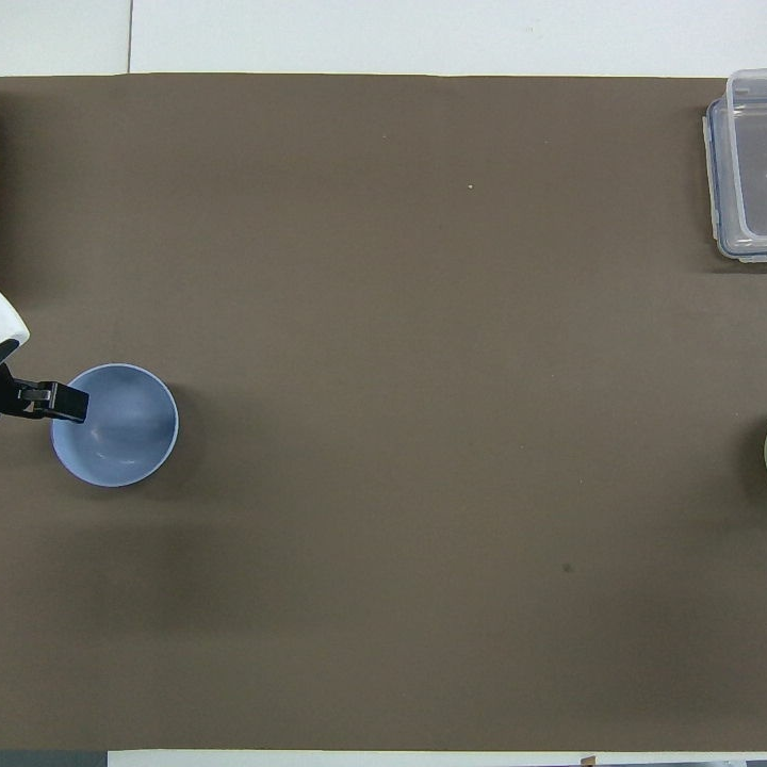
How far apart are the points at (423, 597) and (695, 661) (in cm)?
31.3
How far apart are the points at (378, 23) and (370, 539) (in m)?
0.636
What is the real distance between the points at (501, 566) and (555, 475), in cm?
12.1
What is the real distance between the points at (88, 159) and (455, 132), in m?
0.446
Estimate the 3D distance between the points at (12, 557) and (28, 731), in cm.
19.1
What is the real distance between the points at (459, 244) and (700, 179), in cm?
30.0
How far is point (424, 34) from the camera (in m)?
0.913
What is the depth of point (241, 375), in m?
0.861
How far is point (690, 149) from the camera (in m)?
0.889
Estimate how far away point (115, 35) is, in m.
0.909
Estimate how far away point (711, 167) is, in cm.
87.0
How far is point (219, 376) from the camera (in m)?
0.860
